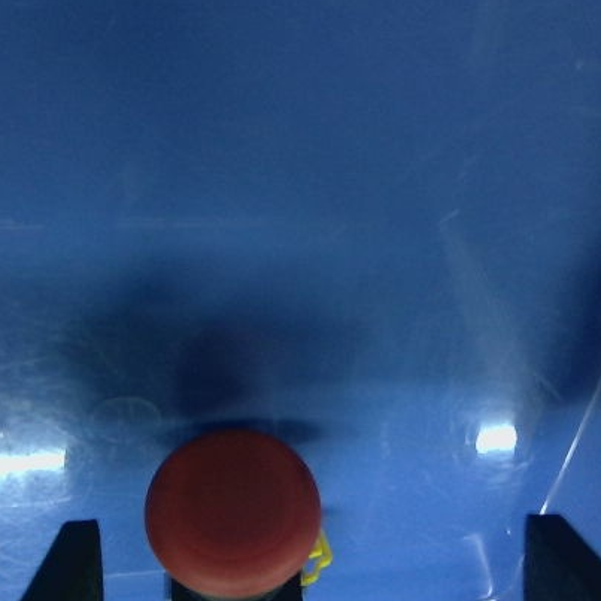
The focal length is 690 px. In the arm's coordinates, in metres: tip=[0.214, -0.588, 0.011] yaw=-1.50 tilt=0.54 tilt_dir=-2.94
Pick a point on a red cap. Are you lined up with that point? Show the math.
Red cap: pixel (231, 507)
Going straight down, the gripper lands at: (294, 456)
Offset right in the image ≈ -0.017 m
Offset up in the image ≈ 0.014 m (as if seen from straight overhead; perspective puts the point's pixel below the landing spot)
Image right, in the arm's axes = (cos(yaw), sin(yaw)) = (cos(-1.50), sin(-1.50)) = (0.071, -0.997)
Image up, in the arm's axes = (-sin(yaw), cos(yaw)) = (0.997, 0.071)
Move = offset right * image right + offset up * image up = -0.017 * (0.071, -0.997) + 0.014 * (0.997, 0.071) = (0.013, 0.018) m
Target = tip + move = (0.214, -0.588) + (0.013, 0.018) = (0.227, -0.570) m
Distance to move = sqrt(0.013^2 + 0.018^2) = 0.022 m
Lined up (within 0.02 m)? 0.022 >= 0.02, so no
